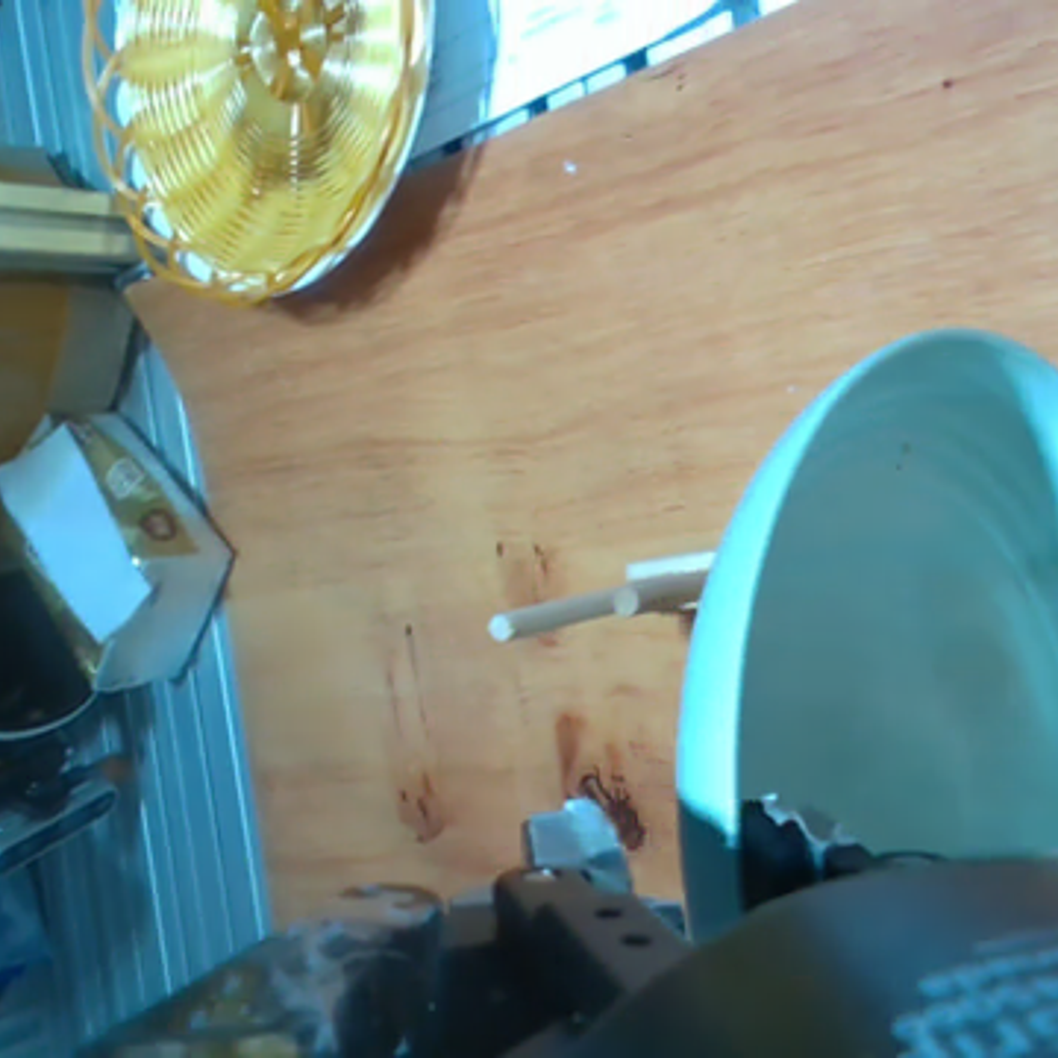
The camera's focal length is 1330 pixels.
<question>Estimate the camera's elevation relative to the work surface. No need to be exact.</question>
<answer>It's 41 cm up.</answer>
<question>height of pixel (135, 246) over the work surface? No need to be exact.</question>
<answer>It's 3 cm up.</answer>
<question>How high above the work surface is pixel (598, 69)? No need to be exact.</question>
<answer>Its height is 0 cm.</answer>
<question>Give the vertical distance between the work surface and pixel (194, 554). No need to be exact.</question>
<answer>Its height is 2 cm.</answer>
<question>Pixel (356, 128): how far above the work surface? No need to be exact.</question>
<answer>It's 2 cm up.</answer>
